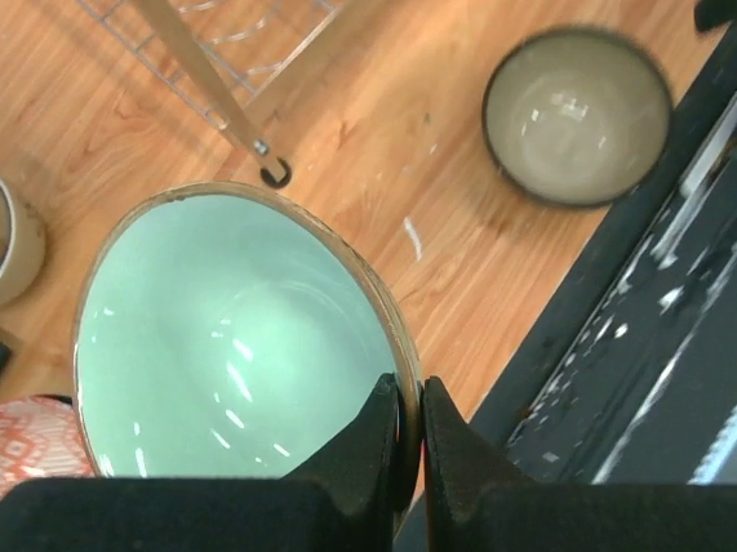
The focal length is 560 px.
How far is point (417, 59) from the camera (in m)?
0.439
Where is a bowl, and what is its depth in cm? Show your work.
Location: (576, 97)
Opposite edges: (484, 99), (667, 132)
Apparent size = √((667 − 484)² + (132 − 99)²) = 186 px
Real size ≈ 12.0 cm
Distance from the camera = focal length × real size ÷ apparent size = 560 × 12.0 ÷ 186 = 36.1 cm
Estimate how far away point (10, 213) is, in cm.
37.9
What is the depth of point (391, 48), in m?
0.442
